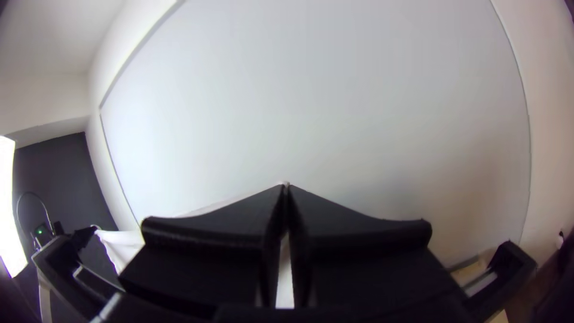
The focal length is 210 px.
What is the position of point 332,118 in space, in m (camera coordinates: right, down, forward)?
(0.103, -0.039, 0.444)

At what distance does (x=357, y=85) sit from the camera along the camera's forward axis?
414 mm

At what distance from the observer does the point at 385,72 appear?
0.387 metres

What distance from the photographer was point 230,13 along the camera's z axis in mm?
471

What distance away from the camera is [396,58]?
37.2 centimetres

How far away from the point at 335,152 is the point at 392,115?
0.154 m

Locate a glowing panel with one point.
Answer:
[8, 203]

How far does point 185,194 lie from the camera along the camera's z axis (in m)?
0.636

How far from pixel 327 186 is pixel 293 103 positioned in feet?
0.698

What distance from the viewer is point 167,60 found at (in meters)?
0.563

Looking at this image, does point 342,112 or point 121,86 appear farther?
point 121,86

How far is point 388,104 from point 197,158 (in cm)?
54.0

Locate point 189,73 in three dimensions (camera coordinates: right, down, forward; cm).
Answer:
(-28.4, -18.6, 54.2)

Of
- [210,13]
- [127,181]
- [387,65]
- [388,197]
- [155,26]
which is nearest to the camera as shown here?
[387,65]

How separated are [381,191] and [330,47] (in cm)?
35.0

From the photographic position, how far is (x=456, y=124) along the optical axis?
1.144 ft

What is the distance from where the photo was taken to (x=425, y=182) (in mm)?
394

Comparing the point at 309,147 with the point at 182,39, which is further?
the point at 182,39
